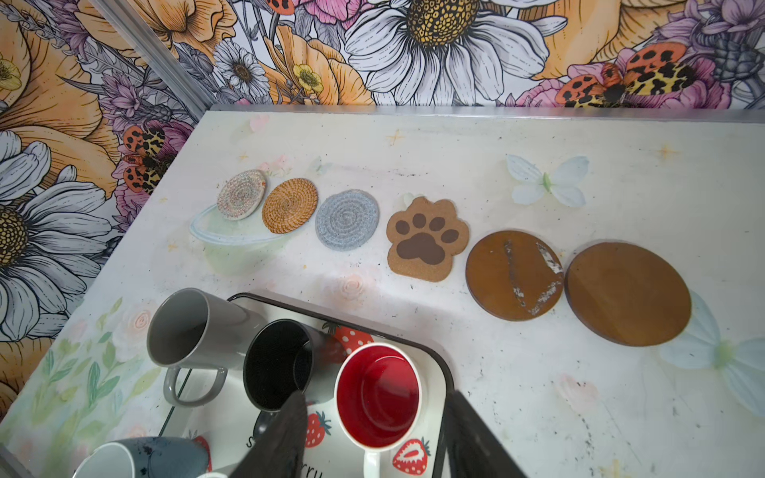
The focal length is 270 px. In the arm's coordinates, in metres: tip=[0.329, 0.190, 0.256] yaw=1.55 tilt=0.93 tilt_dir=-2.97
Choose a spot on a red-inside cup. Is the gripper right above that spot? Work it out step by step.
Red-inside cup: pixel (379, 397)
Going straight down, the gripper lands at: (421, 395)
Error right in the image ≈ -0.056 m
Error up in the image ≈ -0.003 m
Image right, in the arm's axes = (cos(yaw), sin(yaw)) = (cos(1.55), sin(1.55)) = (0.021, 1.000)
Image up, in the arm's axes = (-sin(yaw), cos(yaw)) = (-1.000, 0.021)
Move = error right * image right + error up * image up = -0.056 * (0.021, 1.000) + (-0.003) * (-1.000, 0.021) = (0.002, -0.056) m
Target = tip + move = (0.329, 0.190) + (0.002, -0.056) = (0.331, 0.134) m
Distance to move = sqrt(0.002^2 + (-0.056)^2) = 0.056 m
Lined up (within 0.02 m)? 0.056 >= 0.02, so no
